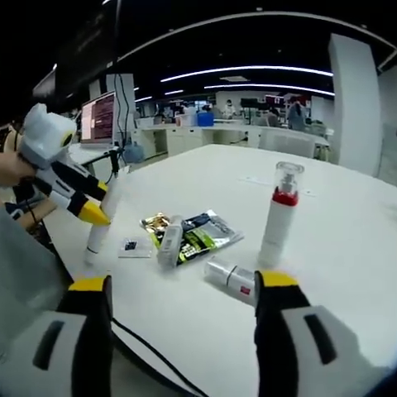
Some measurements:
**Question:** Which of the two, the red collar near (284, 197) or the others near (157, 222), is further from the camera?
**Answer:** the others

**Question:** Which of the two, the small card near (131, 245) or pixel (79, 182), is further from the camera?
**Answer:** the small card near (131, 245)

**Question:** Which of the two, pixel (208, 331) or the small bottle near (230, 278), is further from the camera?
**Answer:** the small bottle near (230, 278)

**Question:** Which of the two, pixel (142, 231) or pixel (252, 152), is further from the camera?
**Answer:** pixel (252, 152)

